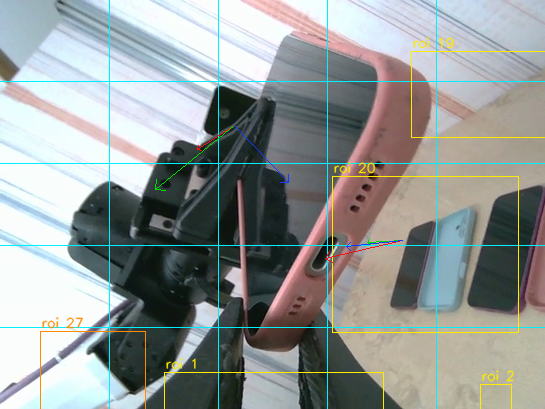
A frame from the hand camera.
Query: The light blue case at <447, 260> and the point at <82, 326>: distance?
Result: It's about 71 centimetres.
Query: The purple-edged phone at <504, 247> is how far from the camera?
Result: Approximately 38 centimetres.
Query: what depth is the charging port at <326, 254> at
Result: Looks like 7 centimetres.
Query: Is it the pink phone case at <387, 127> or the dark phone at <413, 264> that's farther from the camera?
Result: The dark phone, by depth.
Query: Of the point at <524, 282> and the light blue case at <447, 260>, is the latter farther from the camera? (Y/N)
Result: Y
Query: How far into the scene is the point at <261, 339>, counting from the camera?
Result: 8 centimetres from the camera.
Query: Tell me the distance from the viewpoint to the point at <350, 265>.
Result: Looks like 83 centimetres.
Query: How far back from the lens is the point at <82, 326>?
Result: 71 centimetres.
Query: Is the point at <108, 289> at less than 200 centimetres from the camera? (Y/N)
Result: Y
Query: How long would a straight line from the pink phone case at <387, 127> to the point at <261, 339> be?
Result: Estimated: 6 centimetres.
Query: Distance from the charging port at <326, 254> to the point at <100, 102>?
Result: About 90 centimetres.
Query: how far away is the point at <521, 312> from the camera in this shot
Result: Roughly 33 centimetres.
